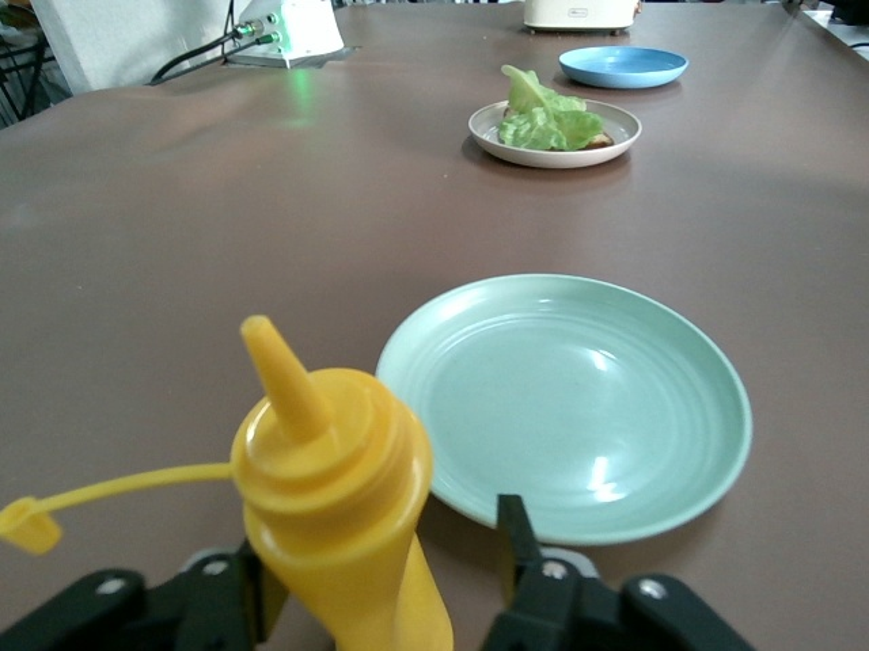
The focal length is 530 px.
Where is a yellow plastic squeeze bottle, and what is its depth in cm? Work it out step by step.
Location: (330, 464)
Edge pixels: (241, 496), (430, 474)
Apparent span = sqrt((430 - 241)^2 + (496 - 474)^2) = 190 px
True span ≈ 4.1 cm
Depth = focal length * true span / apparent span = 530 * 4.1 / 190 = 11.4 cm
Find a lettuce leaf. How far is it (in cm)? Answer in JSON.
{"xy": [545, 121], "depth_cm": 58.1}
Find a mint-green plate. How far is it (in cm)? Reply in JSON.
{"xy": [565, 392], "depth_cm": 31.2}
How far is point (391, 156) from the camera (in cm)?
61.7
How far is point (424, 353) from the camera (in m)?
0.331
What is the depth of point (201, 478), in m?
0.270
